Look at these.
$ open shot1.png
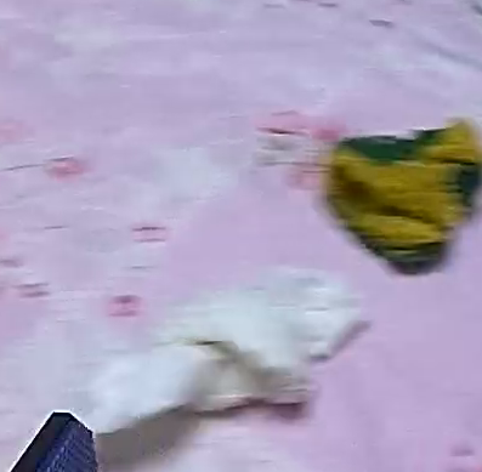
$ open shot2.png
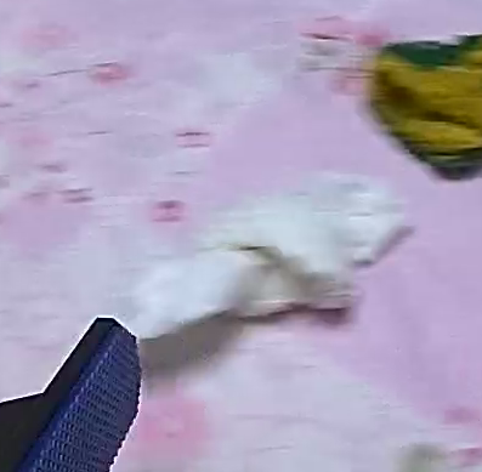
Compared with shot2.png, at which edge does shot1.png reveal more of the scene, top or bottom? top
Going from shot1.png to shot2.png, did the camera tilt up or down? down
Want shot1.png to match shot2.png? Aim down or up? down
